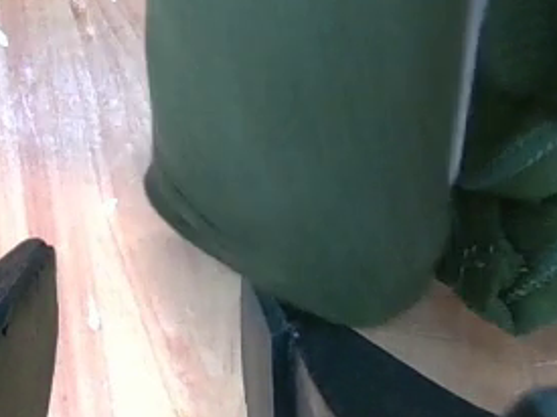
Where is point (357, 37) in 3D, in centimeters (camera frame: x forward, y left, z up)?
(10.5, -0.9, 2.1)

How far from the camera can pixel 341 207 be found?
0.395 feet

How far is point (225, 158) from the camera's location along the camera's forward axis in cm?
12.6

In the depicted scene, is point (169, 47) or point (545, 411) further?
point (169, 47)

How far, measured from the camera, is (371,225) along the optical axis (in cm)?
12.1

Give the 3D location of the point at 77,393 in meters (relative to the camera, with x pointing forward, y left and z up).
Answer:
(0.190, 0.044, -0.041)

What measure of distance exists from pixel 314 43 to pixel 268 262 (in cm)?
3.8

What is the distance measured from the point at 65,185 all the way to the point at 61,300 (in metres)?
0.027

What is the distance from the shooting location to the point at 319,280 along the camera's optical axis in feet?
0.426

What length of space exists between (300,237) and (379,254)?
0.011 meters

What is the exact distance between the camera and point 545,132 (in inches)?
4.62

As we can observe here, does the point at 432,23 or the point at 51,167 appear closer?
the point at 432,23

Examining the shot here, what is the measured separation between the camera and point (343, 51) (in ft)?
0.350

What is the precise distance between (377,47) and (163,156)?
0.046 meters

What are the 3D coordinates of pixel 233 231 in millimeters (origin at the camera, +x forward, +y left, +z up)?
(133, 7, -3)

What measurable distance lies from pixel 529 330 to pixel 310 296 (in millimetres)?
31

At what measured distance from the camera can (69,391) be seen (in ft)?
0.625

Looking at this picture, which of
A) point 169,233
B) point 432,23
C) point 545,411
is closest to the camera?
point 545,411

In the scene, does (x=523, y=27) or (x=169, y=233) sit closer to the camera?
(x=523, y=27)

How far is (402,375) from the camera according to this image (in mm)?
92

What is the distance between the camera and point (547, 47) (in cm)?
11.6

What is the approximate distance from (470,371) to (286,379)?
2.04 inches

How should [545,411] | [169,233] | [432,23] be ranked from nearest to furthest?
[545,411], [432,23], [169,233]
